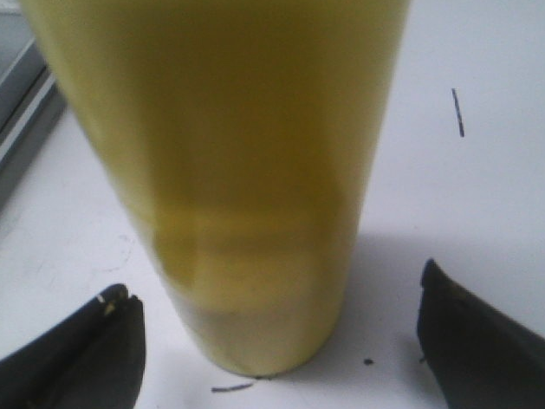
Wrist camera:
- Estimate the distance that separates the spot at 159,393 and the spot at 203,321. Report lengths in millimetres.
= 49
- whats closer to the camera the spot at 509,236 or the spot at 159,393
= spot at 159,393
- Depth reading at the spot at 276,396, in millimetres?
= 155
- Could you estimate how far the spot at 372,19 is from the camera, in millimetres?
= 72
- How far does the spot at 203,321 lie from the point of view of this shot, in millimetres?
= 127
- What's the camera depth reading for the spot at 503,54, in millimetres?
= 273
